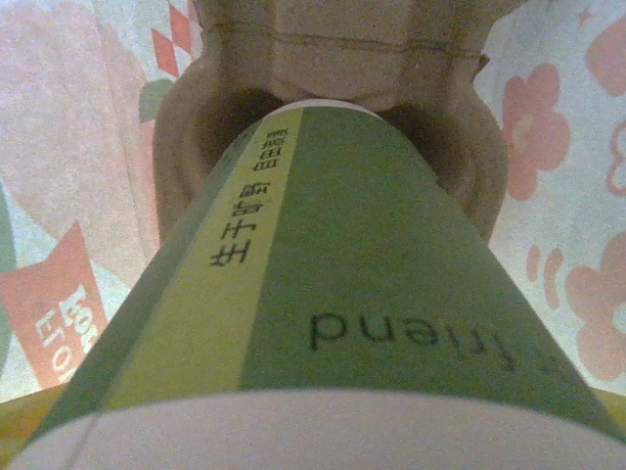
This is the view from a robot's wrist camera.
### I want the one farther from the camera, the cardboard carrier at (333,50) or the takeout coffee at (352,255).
The cardboard carrier

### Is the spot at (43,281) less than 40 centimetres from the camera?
Yes

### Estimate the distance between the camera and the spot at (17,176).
Around 16.7 centimetres

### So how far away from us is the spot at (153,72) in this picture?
Around 14.5 centimetres

